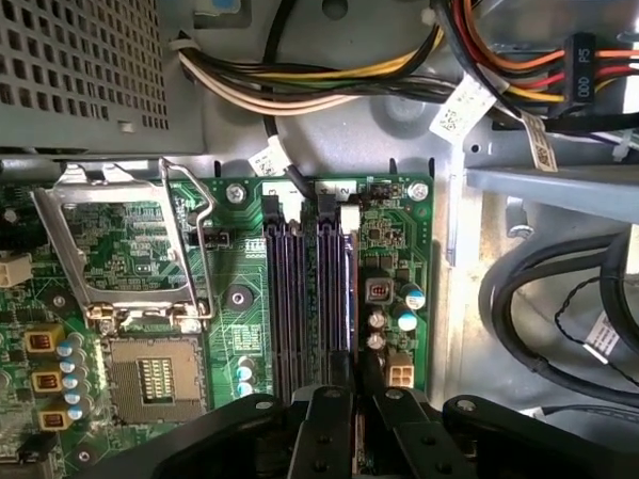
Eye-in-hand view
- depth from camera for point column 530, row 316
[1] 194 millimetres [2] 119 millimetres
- [1] 194 millimetres
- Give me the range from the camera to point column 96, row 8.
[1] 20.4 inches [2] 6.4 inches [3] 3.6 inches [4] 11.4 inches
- [3] 3.6 inches
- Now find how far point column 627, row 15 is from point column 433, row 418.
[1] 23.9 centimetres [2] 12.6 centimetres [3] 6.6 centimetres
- [2] 12.6 centimetres
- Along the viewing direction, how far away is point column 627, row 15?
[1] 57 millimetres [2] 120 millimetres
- [2] 120 millimetres
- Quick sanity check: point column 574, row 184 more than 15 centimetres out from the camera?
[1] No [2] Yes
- [1] No
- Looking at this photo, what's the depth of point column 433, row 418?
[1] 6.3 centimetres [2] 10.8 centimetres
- [2] 10.8 centimetres
